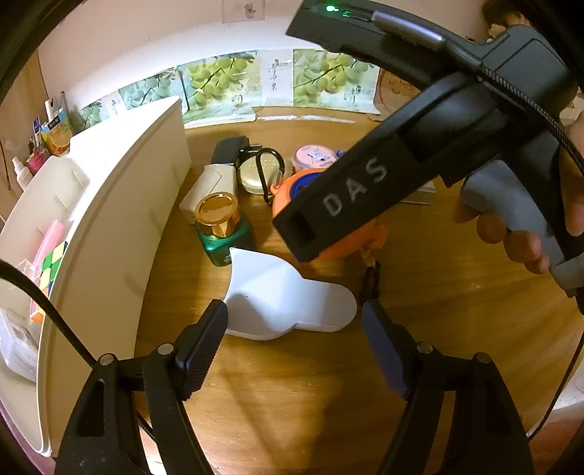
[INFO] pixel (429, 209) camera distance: 20 cm
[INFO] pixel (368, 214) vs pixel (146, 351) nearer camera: pixel (368, 214)
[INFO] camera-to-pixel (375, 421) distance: 10 cm
